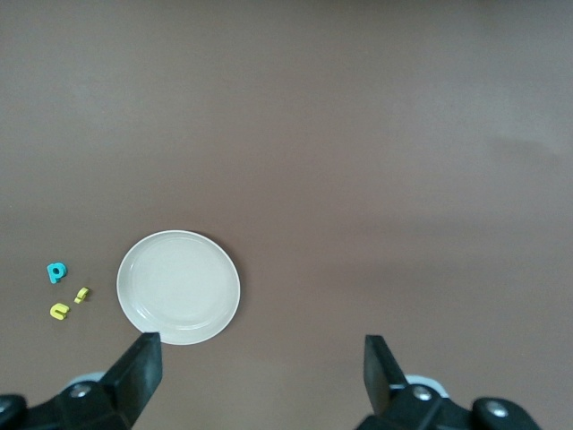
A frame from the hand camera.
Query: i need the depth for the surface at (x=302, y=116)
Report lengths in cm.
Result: 54.0
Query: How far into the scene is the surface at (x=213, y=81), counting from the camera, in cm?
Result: 52.4
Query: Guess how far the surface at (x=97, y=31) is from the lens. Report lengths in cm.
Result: 50.4
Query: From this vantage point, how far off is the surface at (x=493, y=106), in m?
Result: 0.548
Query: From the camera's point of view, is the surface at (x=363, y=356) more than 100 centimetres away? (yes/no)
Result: No
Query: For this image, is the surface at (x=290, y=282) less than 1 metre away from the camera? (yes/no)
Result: Yes
